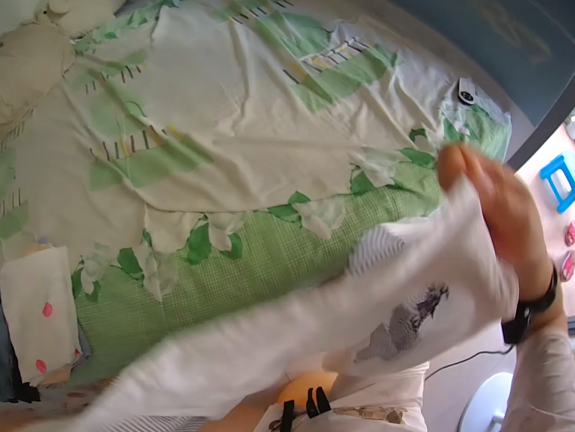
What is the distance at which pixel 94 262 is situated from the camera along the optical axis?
45.2cm

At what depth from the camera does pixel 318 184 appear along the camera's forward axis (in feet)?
1.568

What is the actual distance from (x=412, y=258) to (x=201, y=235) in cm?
40.8

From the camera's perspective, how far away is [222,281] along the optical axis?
0.437m

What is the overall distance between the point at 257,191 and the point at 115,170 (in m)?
0.330

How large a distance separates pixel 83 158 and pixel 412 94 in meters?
0.788

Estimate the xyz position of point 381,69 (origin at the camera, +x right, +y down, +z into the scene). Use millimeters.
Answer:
(234, -342, 577)

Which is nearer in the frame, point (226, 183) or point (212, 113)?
point (226, 183)

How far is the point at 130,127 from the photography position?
0.575 meters

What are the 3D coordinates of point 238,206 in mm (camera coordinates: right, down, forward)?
(-83, -17, 479)

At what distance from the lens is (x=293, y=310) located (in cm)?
10.4

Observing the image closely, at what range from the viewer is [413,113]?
528mm

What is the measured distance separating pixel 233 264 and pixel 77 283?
0.332 metres

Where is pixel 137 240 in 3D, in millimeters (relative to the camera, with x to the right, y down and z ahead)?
(-278, 43, 471)

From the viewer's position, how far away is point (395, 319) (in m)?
0.316

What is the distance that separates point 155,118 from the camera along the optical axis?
0.579 meters

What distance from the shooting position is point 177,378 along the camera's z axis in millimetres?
108

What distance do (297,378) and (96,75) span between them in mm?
1148

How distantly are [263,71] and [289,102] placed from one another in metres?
0.125
